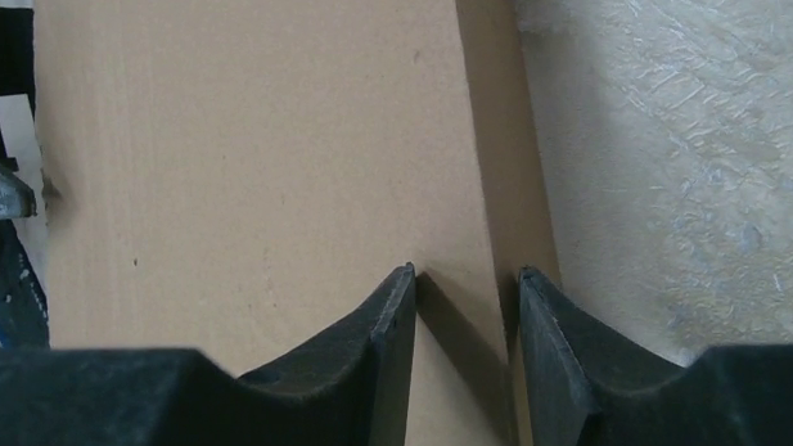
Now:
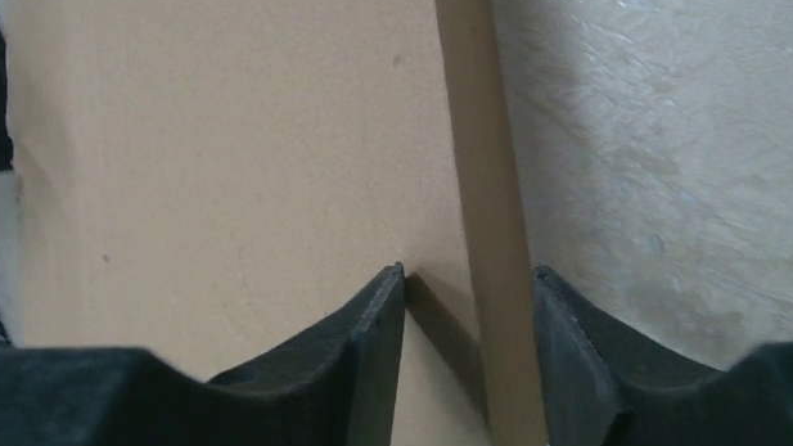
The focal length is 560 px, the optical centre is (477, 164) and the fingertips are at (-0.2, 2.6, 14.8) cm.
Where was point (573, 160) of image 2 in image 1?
[657, 145]
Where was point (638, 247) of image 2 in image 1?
[732, 240]
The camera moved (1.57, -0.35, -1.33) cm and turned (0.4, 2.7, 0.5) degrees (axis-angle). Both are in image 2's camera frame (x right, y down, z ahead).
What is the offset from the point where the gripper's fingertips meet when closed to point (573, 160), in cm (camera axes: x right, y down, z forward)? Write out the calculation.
Match in image 1: (657, 145)
Lens distortion: small
Without the rotation = (657, 145) rotated by (-0.4, -2.7, -0.5) degrees = (628, 148)
Parallax in x = 628 - 573 = 55 px
Pixels from centre = 628 - 477 = 151 px
Depth = (focal length * move right - pixels from centre * move ahead) / parallax = (560 * 1.57 - 151 * (-1.33)) / 55 = (879.2 - (-200.83)) / 55 = 1080.03 / 55 = 19.6 cm
Right of the camera = (x - centre x) * depth / focal length = (573 - 477) * 19.6 / 560 = 3.4 cm
Down from the camera = (y - centre y) * depth / focal length = (160 - 164) * 19.6 / 560 = -0.1 cm
From the fingertips = (right, down, depth) - fingertips = (3.4, -0.1, 19.6) - (-0.2, 2.6, 14.8) = (3.6, -2.7, 4.8) cm
Between the fingers? no
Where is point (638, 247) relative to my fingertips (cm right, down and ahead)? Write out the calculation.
Match in image 1: (732, 240)
Lens distortion: small
Without the rotation = (732, 240) rotated by (-0.4, -2.7, -0.5) degrees = (702, 240)
Parallax in x = 702 - 638 = 64 px
Pixels from centre = 702 - 477 = 225 px
Depth = (focal length * move right - pixels from centre * move ahead) / parallax = (560 * 1.57 - 225 * (-1.33)) / 64 = (879.2 - (-299.25)) / 64 = 1178.45 / 64 = 18.4 cm
Right of the camera = (x - centre x) * depth / focal length = (638 - 477) * 18.4 / 560 = 5.3 cm
Down from the camera = (y - centre y) * depth / focal length = (247 - 164) * 18.4 / 560 = 2.7 cm
From the fingertips = (right, down, depth) - fingertips = (5.3, 2.7, 18.4) - (-0.2, 2.6, 14.8) = (5.5, 0.1, 3.6) cm
Between the fingers? no
